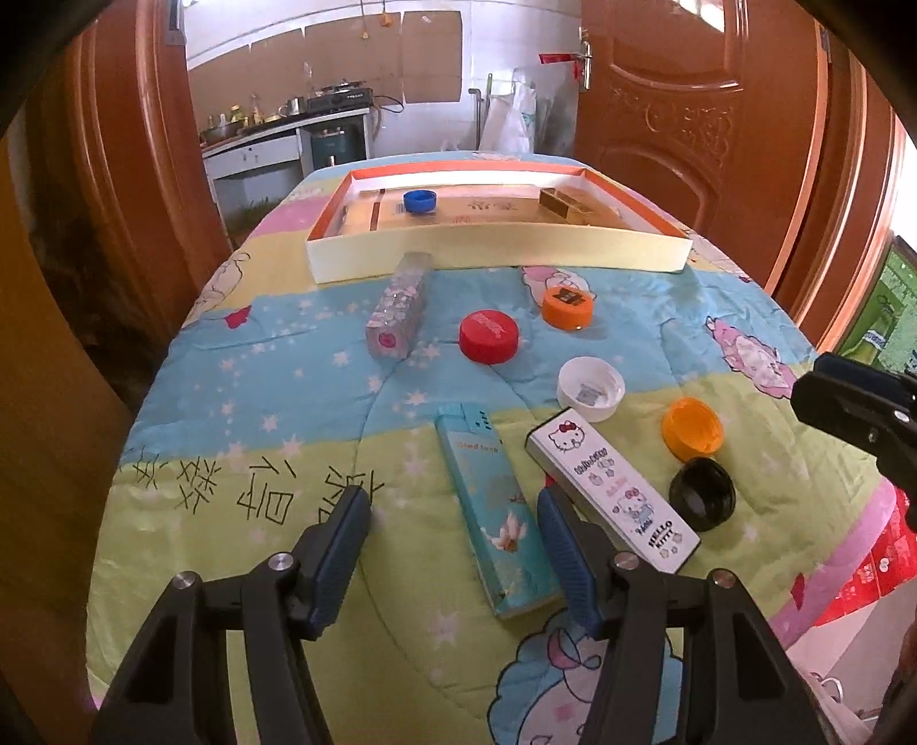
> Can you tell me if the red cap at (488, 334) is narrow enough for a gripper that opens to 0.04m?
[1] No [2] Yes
[2]
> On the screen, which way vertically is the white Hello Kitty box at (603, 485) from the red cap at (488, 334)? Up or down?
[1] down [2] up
[1]
